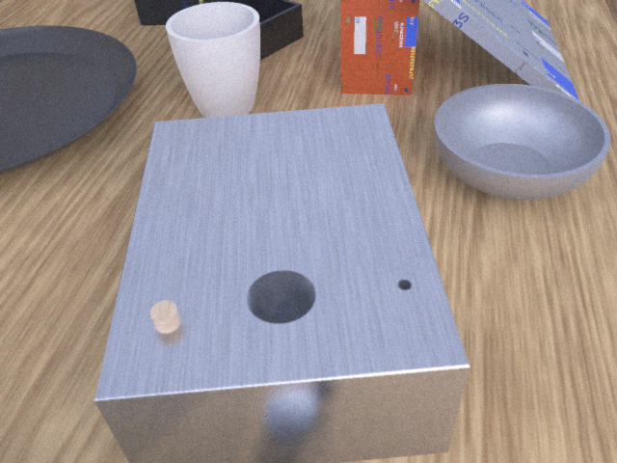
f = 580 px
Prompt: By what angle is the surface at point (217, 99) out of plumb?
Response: 13 degrees

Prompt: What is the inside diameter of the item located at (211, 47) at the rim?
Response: 68 mm

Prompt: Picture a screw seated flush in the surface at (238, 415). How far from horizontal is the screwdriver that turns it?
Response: 0 degrees

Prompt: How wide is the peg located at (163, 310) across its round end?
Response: 11 mm

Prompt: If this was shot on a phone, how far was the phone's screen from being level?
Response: 47 degrees

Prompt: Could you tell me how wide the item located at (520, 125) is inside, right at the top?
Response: 112 mm

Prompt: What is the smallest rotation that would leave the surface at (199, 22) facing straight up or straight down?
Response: 86 degrees

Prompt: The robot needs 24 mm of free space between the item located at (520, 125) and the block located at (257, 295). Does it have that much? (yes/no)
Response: yes

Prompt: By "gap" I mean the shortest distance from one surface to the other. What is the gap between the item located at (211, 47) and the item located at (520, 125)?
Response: 157 mm

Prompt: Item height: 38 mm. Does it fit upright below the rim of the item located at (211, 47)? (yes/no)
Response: yes

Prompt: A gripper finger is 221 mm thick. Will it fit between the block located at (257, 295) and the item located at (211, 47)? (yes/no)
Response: no

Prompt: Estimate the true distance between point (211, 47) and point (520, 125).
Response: 250 mm

